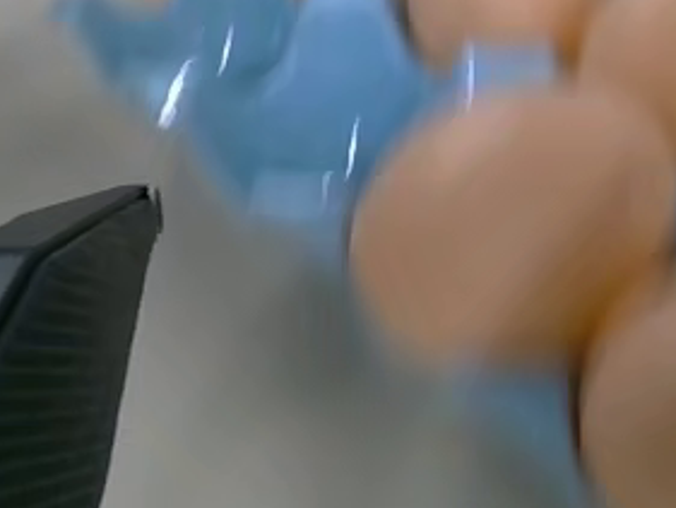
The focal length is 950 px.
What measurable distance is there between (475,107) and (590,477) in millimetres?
57

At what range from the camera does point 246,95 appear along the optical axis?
0.194m

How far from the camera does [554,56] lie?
18.1 cm

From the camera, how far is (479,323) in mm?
136

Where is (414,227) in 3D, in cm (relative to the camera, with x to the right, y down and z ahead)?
(1.1, -0.4, 14.1)

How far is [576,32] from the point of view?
0.185m

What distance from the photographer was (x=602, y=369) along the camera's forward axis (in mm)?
125

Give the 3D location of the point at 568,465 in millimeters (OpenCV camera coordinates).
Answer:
(30, 27, 125)

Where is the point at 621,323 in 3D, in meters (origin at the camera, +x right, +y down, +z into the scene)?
(0.038, 0.009, 0.128)

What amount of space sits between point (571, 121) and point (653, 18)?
3.2 centimetres

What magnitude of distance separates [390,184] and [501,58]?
0.048m

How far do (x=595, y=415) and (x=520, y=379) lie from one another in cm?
1.3

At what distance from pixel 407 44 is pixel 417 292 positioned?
0.073 meters

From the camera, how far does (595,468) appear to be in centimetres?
12.2

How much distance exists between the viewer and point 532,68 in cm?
17.8

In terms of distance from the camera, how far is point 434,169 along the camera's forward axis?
0.141 metres

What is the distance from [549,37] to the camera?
0.183 m

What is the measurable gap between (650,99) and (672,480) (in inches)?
2.65
